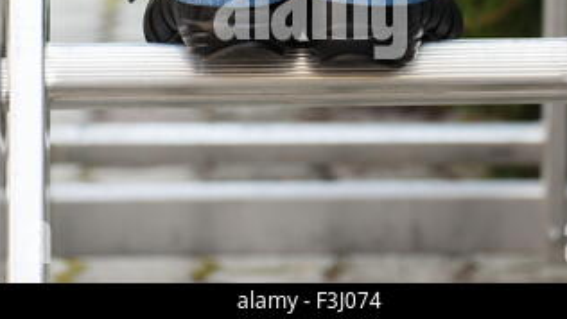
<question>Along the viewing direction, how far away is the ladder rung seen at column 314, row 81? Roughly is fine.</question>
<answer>roughly 146 centimeters</answer>
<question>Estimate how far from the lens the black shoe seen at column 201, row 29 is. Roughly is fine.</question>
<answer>roughly 144 centimeters</answer>
